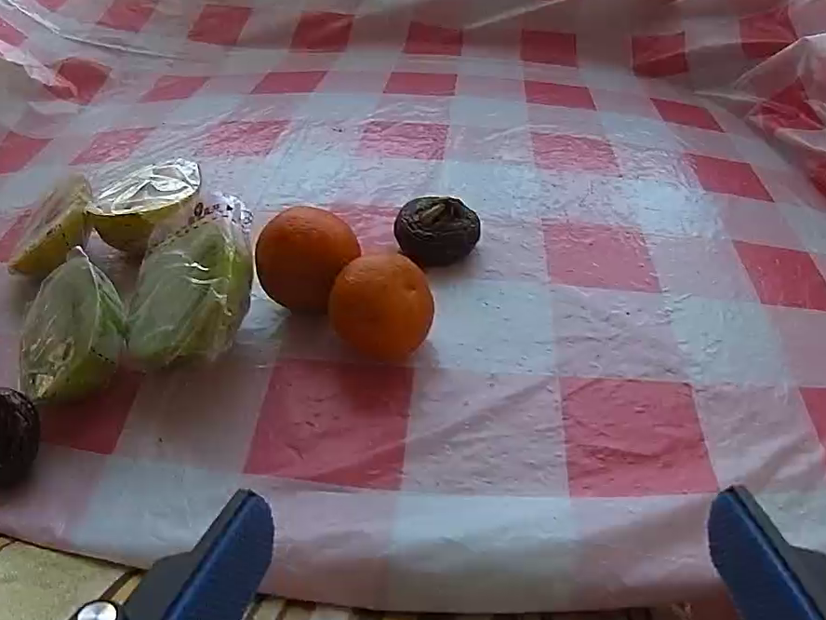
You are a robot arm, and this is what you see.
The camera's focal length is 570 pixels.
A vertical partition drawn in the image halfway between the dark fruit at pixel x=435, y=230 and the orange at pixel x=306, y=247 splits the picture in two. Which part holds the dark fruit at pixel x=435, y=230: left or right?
right
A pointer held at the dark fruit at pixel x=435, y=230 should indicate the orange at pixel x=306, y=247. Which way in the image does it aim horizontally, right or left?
left
